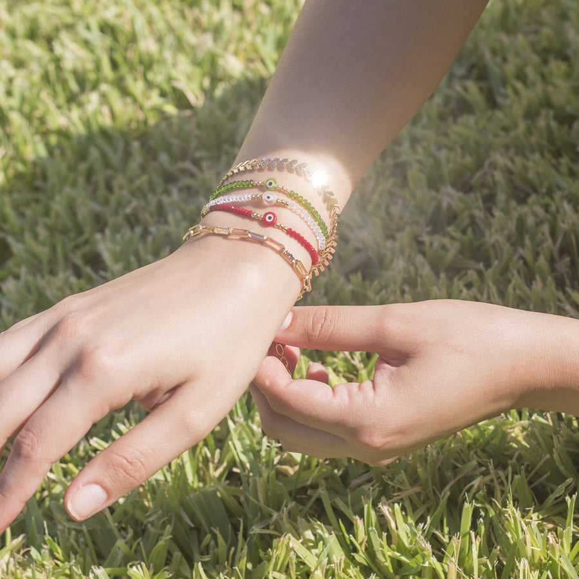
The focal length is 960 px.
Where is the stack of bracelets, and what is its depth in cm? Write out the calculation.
Location: (270, 217)
Edge pixels: (219, 186), (336, 241)
Apparent size = √((336 - 219)² + (241 - 186)²) = 129 px
Actual size ≈ 6.0 cm
Depth = focal length × actual size / apparent size = 960 × 6.0 / 129 = 44.7 cm
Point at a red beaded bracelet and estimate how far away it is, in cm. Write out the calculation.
Location: (271, 222)
Edge pixels: (211, 206), (317, 252)
Apparent size = √((317 - 211)² + (252 - 206)²) = 116 px
Actual size ≈ 5.3 cm
Depth = focal length × actual size / apparent size = 960 × 5.3 / 116 = 43.9 cm
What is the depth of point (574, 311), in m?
0.530
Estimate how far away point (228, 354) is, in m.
0.398
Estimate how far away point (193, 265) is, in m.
0.421
